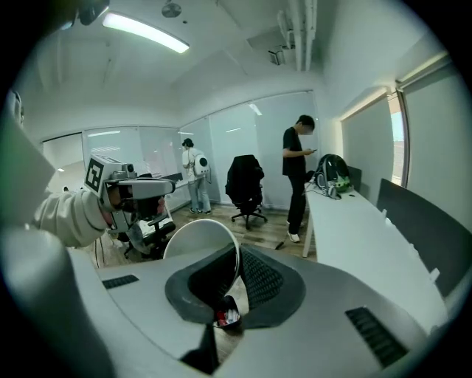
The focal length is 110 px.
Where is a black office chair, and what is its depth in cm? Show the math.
Pixel: (246, 184)
Endpoints: (225, 193), (261, 190)
Apparent span = √((261 - 225)² + (193 - 190)²) = 36 px
Physical span ≈ 51.2 cm
Depth = focal length · physical span / apparent span = 110 · 51.2 / 36 = 156.4 cm
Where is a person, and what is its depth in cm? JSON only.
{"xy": [298, 171], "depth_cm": 136.2}
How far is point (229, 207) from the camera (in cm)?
265.5
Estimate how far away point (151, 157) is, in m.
2.09
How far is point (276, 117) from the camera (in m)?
1.77
